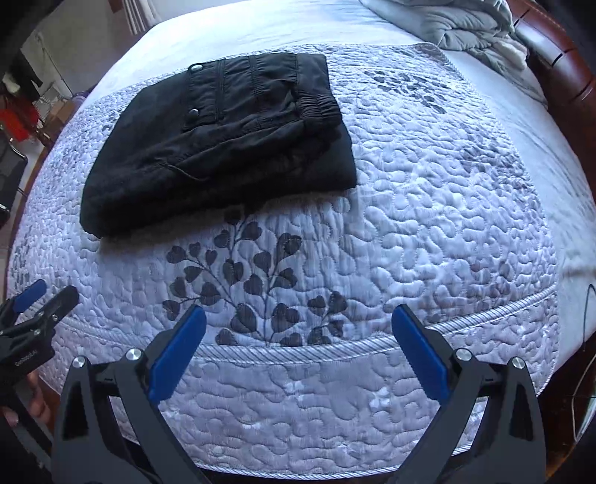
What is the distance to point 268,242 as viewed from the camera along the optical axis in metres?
0.229

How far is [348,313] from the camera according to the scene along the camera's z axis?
20.7 centimetres

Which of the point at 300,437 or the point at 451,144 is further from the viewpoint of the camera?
the point at 451,144

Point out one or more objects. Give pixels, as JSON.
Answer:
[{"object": "thin cable", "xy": [585, 317]}]

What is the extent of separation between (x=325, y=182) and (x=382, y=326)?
0.156 metres

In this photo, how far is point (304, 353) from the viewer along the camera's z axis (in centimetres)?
20.1

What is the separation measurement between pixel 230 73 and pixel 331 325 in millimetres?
302

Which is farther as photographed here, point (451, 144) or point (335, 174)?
point (451, 144)

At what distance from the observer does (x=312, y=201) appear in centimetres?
24.1

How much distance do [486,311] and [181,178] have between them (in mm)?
360

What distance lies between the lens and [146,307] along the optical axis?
21.2 cm

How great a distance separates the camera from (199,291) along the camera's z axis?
218 mm

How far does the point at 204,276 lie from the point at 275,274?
2.95 inches

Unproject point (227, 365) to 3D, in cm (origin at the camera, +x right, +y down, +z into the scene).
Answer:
(-7.2, 11.9, 19.5)

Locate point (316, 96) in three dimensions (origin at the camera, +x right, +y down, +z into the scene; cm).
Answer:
(1.6, -14.9, 19.4)

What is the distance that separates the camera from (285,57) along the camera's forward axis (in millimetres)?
204

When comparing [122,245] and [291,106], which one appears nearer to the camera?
[291,106]

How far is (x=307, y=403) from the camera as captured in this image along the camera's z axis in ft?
0.602
